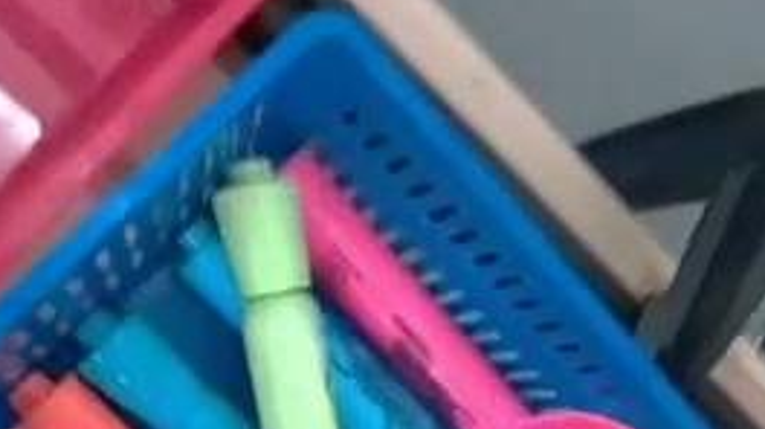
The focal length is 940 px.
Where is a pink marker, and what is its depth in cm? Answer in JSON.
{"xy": [369, 285], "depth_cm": 21.9}
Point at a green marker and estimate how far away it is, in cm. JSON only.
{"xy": [259, 207], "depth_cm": 19.2}
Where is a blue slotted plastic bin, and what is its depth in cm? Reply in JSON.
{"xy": [323, 91], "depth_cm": 18.9}
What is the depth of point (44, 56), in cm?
20.9
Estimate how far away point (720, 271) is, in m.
0.241
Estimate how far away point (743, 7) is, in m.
1.343
